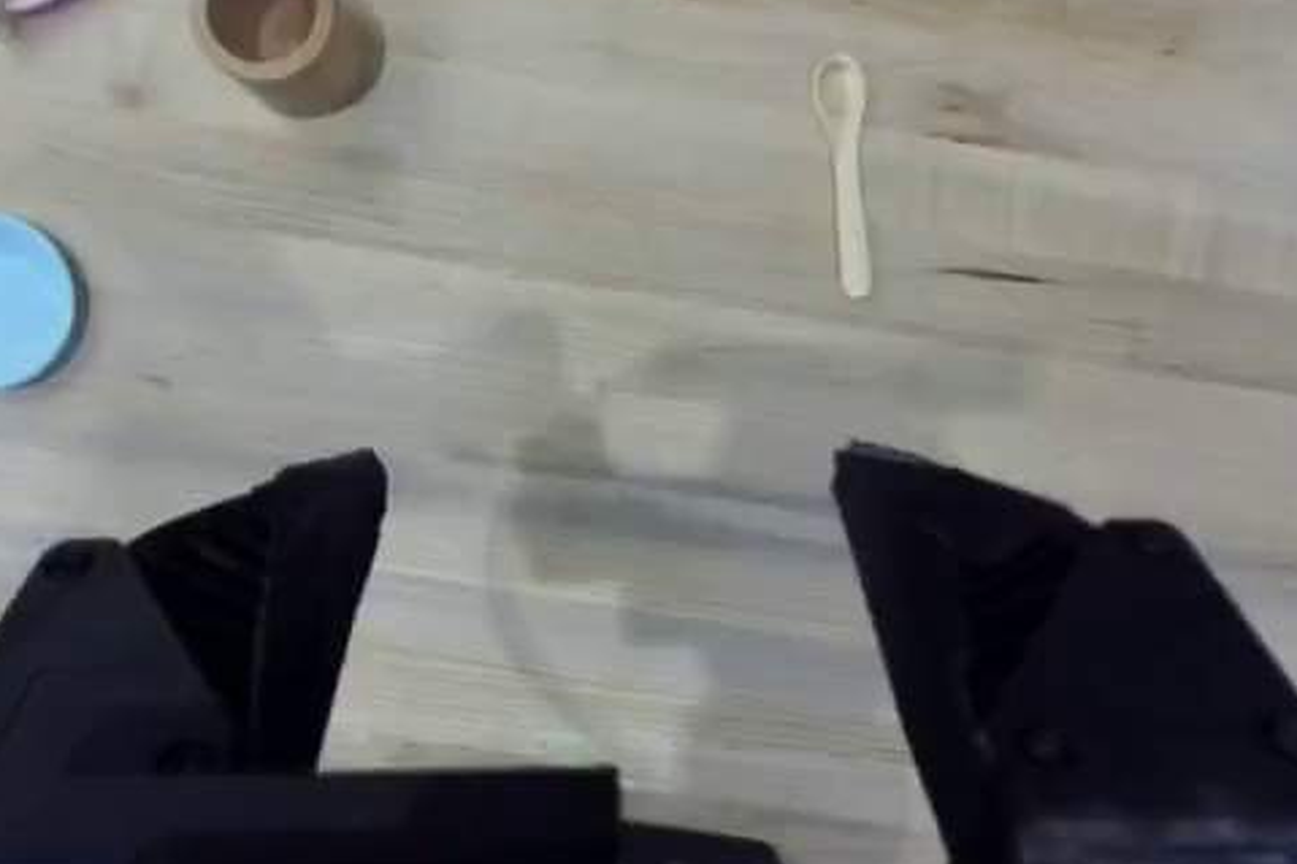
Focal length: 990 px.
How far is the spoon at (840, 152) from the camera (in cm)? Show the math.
True size ≈ 11.0 cm
Opposite edges: (838, 55), (845, 293)
Size in the image = √((845 − 838)² + (293 − 55)²) = 238 px
Depth = focal length × true size / size in the image = 990 × 11.0 / 238 = 45.8 cm
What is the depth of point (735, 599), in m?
0.46
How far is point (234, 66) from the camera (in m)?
0.39
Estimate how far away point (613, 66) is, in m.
0.46
